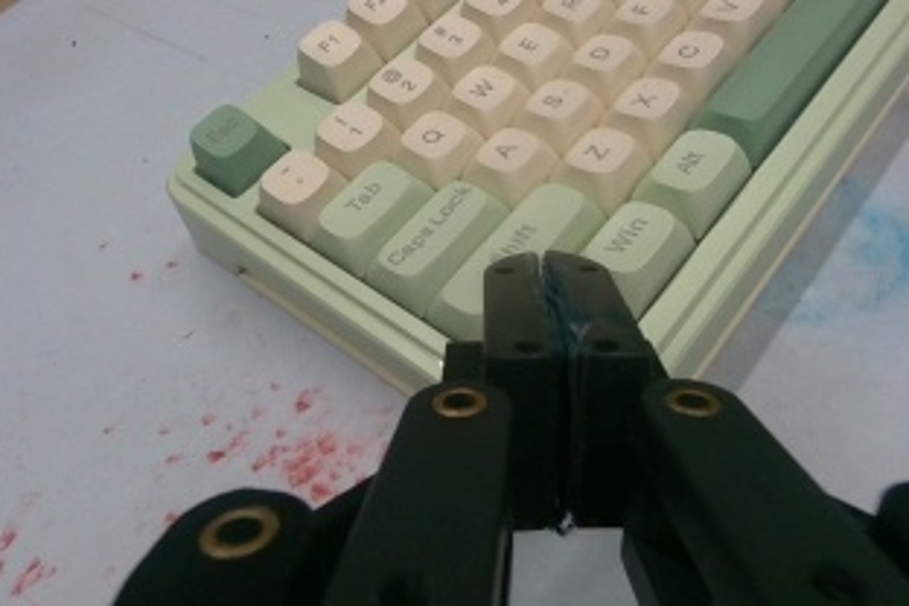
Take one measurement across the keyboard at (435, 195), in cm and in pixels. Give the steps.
Physical size ≈ 16.3 cm
Opposite edges: (170, 195), (825, 195)
Apparent size = 825 − 170 = 655 px
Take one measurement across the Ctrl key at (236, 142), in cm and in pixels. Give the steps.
Physical size ≈ 1.9 cm
Opposite edges: (203, 176), (256, 123)
Apparent size = √((256 − 203)² + (176 − 123)²) = 75 px
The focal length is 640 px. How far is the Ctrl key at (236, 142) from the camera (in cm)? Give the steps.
Distance = focal length × physical size / apparent size = 640 × 1.9 / 75 = 16.2 cm
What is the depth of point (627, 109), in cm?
14.3
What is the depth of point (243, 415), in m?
0.159
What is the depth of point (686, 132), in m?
0.139
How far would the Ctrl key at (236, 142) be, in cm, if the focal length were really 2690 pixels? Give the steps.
Distance = focal length × physical size / apparent size = 2690 × 1.9 / 75 = 68.1 cm
